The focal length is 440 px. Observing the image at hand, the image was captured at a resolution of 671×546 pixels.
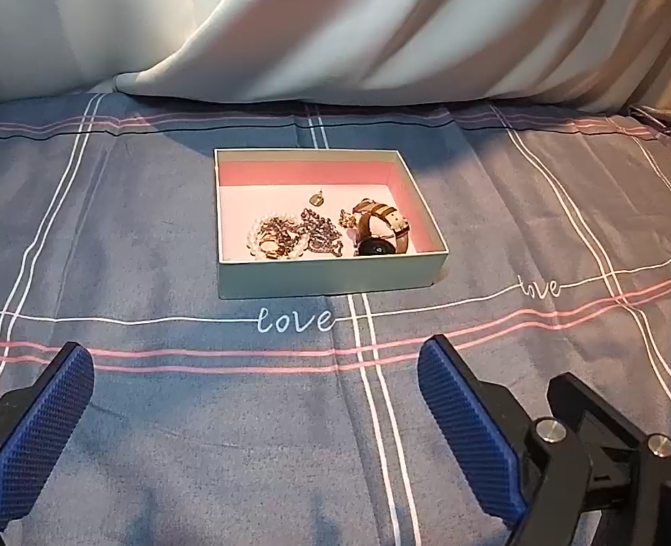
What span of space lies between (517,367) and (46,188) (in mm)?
518

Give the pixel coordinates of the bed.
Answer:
(185, 454)

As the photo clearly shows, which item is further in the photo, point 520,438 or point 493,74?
point 493,74

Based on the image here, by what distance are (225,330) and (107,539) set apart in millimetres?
187

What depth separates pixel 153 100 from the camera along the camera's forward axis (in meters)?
0.539

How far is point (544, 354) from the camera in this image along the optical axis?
362mm

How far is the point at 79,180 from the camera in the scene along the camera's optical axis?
0.430 m

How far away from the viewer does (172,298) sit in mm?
353

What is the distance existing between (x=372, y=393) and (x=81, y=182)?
381mm

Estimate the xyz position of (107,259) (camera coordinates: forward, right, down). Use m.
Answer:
(0.367, -0.209, -0.009)

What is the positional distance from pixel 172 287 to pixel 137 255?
5.3 centimetres

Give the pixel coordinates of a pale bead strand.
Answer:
(261, 236)

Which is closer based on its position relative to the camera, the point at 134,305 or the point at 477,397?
the point at 477,397

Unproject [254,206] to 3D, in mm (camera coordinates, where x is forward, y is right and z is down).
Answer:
(443, -83, -69)

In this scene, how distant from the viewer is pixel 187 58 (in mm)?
391

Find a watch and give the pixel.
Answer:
[375, 228]

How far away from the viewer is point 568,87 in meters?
0.639

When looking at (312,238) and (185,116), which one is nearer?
(312,238)

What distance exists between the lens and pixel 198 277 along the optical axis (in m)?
0.371

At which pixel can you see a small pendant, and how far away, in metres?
(316, 196), 0.467 metres

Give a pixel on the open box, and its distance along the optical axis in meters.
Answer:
(329, 275), 0.367 meters

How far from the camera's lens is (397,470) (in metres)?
0.289
